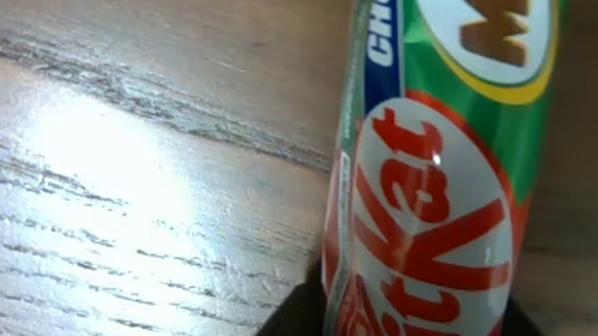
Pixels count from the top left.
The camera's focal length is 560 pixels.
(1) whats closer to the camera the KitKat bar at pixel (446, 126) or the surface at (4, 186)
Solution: KitKat bar at pixel (446, 126)
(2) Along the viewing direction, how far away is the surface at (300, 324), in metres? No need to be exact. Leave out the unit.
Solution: 0.08
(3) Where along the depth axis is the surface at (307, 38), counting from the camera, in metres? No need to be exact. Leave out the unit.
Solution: 0.08
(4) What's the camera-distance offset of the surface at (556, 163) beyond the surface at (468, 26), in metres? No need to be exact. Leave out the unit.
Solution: 0.03
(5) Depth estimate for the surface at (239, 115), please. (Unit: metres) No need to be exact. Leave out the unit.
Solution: 0.09
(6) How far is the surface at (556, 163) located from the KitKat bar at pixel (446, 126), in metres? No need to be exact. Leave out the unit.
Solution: 0.04
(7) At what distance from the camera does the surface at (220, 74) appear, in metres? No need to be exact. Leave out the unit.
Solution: 0.09
